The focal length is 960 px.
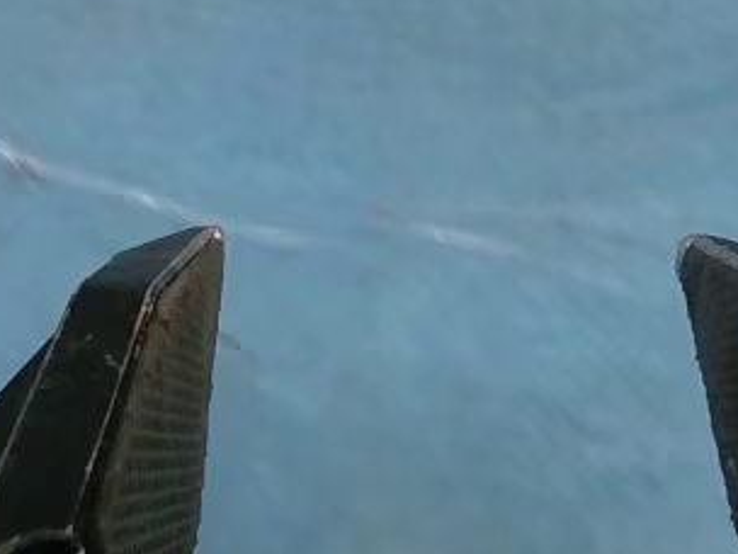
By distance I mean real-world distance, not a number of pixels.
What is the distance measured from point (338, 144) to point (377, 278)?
2.9 cm

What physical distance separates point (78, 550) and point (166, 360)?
2.0 centimetres

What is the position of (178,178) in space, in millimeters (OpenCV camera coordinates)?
(-34, -17, 169)

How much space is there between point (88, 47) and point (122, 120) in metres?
0.021

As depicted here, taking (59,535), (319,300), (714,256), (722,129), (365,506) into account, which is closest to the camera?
(59,535)

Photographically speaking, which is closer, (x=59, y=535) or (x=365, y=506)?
(x=59, y=535)

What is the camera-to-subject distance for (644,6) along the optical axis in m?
0.212

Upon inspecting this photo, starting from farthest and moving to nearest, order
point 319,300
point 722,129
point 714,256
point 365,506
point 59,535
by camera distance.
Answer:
1. point 722,129
2. point 319,300
3. point 365,506
4. point 714,256
5. point 59,535

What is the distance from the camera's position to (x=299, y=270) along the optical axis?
0.161 metres

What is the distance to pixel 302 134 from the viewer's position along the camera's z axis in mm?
176

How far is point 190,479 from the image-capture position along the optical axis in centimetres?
8.5

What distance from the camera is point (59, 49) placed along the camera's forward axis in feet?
0.601

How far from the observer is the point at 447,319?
0.158m

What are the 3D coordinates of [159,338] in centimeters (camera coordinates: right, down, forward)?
(-1.7, 0.5, 7.8)

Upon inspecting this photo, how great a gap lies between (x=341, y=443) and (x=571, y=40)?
0.348ft

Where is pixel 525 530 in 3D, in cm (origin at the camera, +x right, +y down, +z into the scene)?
(2.1, 3.4, 13.7)

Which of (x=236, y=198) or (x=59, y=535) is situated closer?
(x=59, y=535)

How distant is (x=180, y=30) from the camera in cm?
19.0

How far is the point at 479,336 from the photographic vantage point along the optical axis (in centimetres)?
15.7

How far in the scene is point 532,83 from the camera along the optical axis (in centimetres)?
19.1

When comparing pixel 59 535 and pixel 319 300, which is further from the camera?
pixel 319 300

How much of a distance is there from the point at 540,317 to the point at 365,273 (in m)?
0.030

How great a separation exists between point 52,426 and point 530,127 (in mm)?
133
